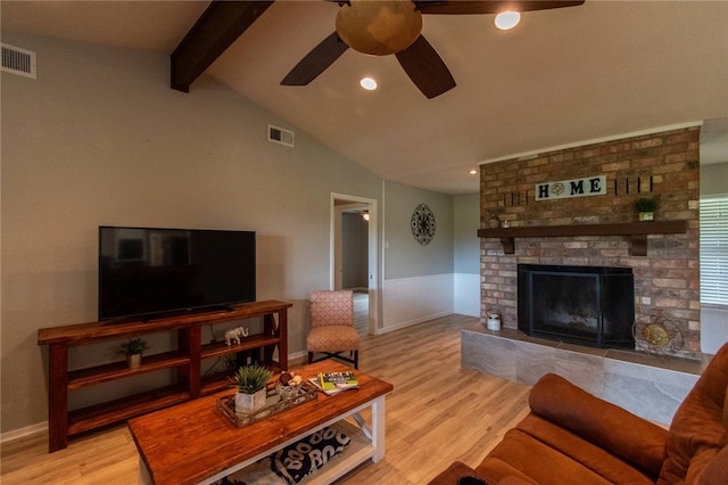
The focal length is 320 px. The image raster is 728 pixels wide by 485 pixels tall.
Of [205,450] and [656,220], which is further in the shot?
[656,220]

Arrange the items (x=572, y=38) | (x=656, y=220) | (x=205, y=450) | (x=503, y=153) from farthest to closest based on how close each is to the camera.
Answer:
(x=503, y=153), (x=656, y=220), (x=572, y=38), (x=205, y=450)

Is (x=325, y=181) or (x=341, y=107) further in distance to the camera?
(x=325, y=181)

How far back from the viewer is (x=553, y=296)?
10.9 feet

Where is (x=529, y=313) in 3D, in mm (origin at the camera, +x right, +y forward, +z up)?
(1767, 3406, -759)

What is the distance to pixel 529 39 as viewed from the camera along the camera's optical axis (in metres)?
2.11

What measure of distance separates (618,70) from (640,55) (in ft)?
0.48

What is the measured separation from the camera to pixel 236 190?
333cm

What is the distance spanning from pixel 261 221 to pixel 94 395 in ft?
6.61

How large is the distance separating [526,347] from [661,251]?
1430 millimetres

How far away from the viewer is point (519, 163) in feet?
11.8

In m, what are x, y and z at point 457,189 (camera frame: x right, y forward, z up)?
(1.68, 5.72, 0.95)

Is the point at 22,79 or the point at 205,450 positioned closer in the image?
the point at 205,450

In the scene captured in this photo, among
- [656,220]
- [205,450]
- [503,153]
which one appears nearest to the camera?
[205,450]

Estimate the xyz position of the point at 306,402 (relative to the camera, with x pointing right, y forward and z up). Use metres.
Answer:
(-0.33, 1.81, -0.91)

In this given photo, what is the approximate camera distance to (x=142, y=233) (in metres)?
2.50

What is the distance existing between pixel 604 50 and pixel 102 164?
379 centimetres

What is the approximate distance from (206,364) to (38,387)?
3.83ft

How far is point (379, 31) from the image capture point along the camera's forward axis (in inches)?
49.8

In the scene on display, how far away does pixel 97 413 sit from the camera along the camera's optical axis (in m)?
2.36

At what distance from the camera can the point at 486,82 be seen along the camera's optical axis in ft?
8.39

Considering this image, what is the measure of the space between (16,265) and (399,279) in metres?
4.21

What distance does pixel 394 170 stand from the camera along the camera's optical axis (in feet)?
14.9
